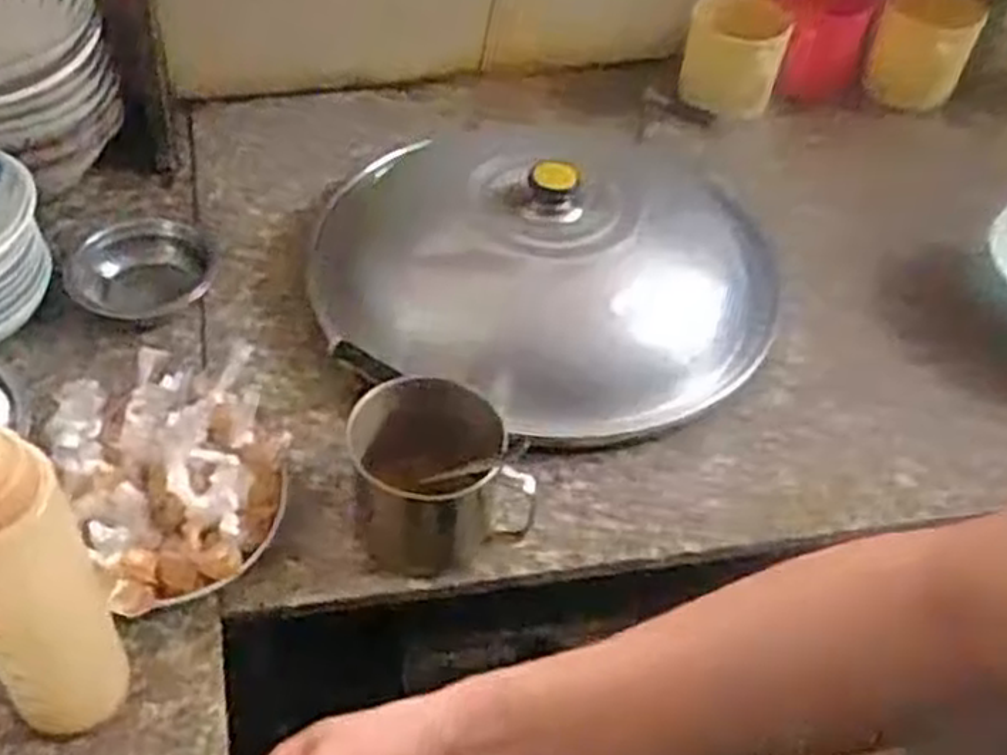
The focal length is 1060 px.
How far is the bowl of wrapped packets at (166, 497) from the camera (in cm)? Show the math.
Opposite edges: (140, 348), (234, 579)
Actual size ≈ 17.1 cm
Size in the image = sqrt((234 - 140)^2 + (579 - 348)^2) = 249 px
Depth = focal length * actual size / size in the image = 1060 * 17.1 / 249 = 72.8 cm
